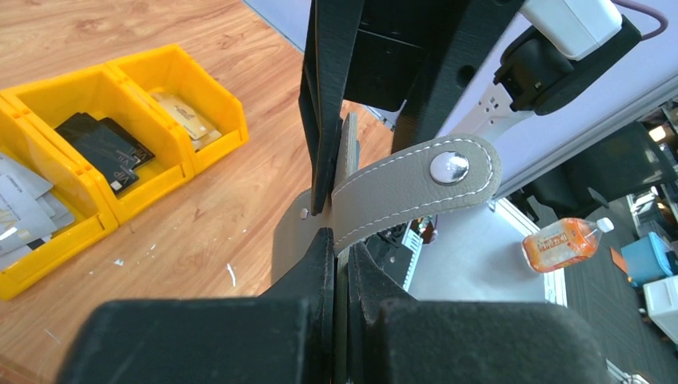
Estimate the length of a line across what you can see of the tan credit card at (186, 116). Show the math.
True size: about 10.3 cm
Opposite edges: (162, 92), (205, 134)
Apparent size = sqrt((205 - 162)^2 + (134 - 92)^2) = 60 px
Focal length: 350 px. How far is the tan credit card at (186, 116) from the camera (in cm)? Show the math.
Distance from the camera = focal length * true size / apparent size = 350 * 10.3 / 60 = 60.1 cm
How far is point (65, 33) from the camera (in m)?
0.53
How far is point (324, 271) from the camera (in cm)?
9.8
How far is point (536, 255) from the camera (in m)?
0.88
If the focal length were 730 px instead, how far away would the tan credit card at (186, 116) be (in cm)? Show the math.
Distance from the camera = focal length * true size / apparent size = 730 * 10.3 / 60 = 125.3 cm
